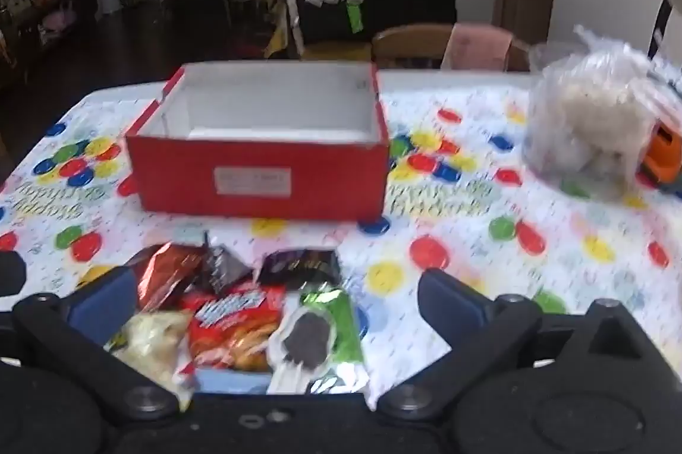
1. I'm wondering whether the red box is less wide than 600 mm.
Yes.
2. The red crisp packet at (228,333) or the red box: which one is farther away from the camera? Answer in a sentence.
The red box is further.
